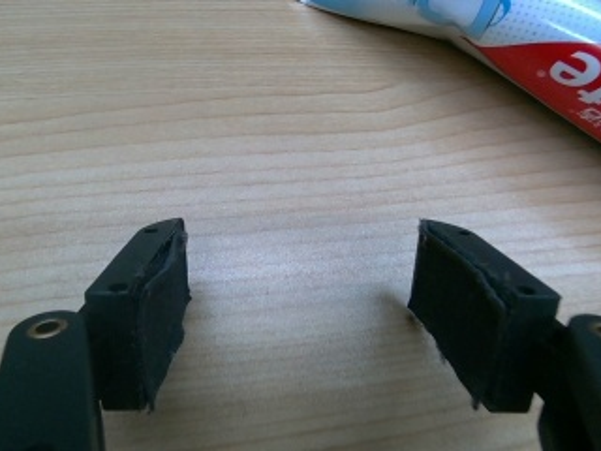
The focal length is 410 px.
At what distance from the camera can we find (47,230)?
11.2 centimetres

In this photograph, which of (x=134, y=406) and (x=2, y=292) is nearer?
(x=134, y=406)

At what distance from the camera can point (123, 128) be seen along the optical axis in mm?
133

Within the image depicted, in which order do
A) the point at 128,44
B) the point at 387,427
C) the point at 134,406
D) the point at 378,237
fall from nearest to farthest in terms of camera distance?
the point at 134,406, the point at 387,427, the point at 378,237, the point at 128,44

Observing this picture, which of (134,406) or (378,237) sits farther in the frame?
(378,237)

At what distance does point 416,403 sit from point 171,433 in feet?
0.19

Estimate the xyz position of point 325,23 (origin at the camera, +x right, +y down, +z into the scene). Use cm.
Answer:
(1.0, -8.4, 17.0)

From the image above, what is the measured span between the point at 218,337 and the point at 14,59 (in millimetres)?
133

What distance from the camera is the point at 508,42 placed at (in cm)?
12.9

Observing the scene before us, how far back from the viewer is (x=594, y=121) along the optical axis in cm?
12.9

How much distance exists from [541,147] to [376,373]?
0.10 meters

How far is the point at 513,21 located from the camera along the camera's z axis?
0.12 m

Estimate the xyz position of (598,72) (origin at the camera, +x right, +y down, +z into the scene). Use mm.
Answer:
(82, -42, 120)

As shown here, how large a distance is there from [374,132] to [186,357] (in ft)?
0.31

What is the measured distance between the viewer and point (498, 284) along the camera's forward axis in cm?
7.1

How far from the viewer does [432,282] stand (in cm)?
8.8

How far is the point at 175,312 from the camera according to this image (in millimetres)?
81
